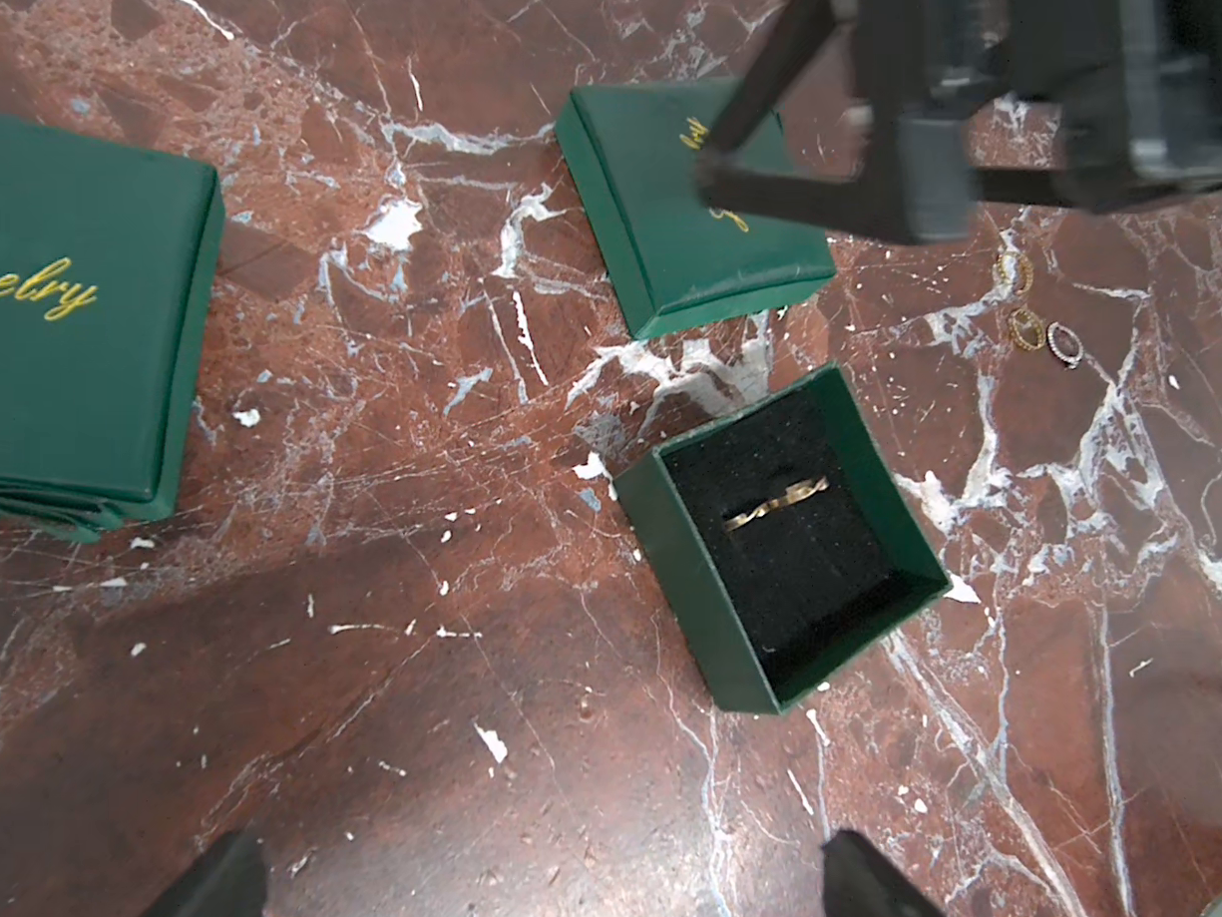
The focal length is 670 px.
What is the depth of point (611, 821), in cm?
20.2
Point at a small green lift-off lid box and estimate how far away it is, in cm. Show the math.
Pixel: (778, 538)
Endpoints: (670, 604), (897, 491)
Size in the image = sqrt((897 - 670)^2 + (604 - 491)^2) = 254 px
True size ≈ 8.7 cm
Distance from the camera = focal length * true size / size in the image = 670 * 8.7 / 254 = 22.9 cm
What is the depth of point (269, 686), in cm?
18.1
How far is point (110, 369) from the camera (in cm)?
15.3
